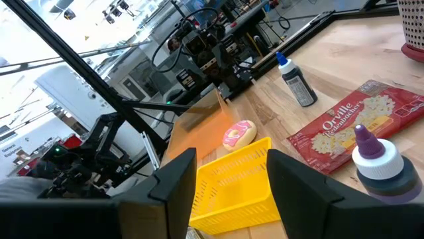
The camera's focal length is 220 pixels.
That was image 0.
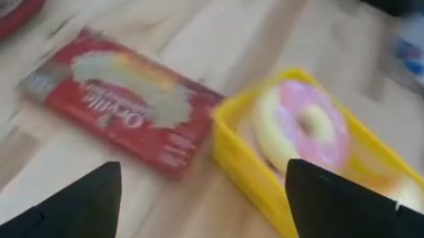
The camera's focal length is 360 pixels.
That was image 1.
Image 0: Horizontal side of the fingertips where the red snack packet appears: right
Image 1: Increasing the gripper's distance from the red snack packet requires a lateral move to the right.
